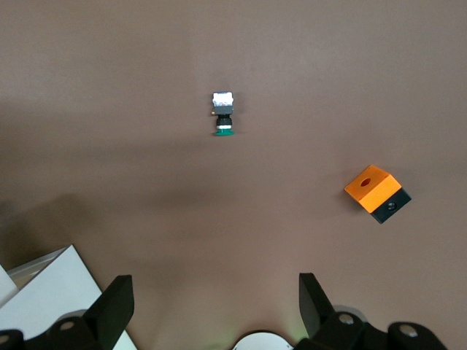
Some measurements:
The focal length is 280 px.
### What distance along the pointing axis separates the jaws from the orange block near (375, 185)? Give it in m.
0.336 metres.

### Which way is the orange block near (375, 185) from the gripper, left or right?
Right.

